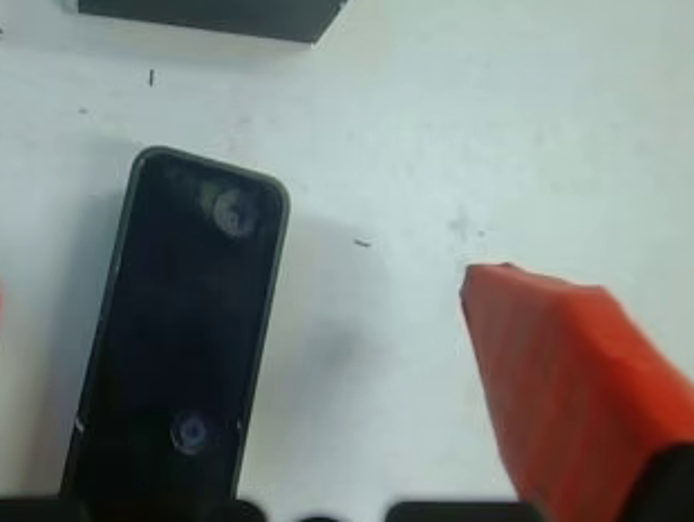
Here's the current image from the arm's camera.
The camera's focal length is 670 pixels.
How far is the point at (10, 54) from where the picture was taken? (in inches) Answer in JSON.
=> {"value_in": 4.6}
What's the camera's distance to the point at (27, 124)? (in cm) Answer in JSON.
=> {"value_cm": 11.5}
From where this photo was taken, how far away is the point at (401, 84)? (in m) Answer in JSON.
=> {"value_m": 0.149}
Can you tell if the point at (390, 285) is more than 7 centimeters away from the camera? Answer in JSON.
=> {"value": true}
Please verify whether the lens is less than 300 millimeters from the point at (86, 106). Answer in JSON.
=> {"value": true}
